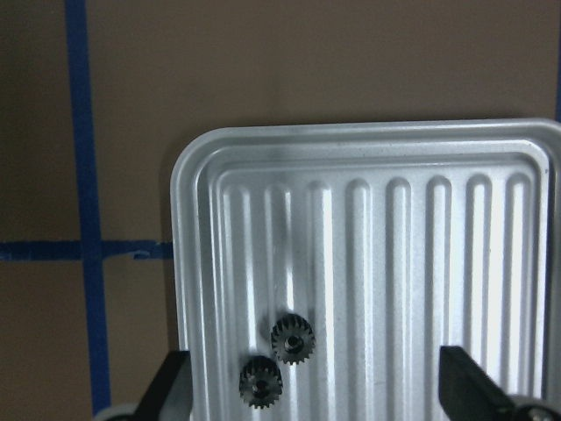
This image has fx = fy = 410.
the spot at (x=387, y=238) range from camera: 0.206 metres.
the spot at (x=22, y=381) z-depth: 0.210 metres.
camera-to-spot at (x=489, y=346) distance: 0.213 metres.
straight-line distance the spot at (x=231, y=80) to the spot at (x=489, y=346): 0.190 metres.
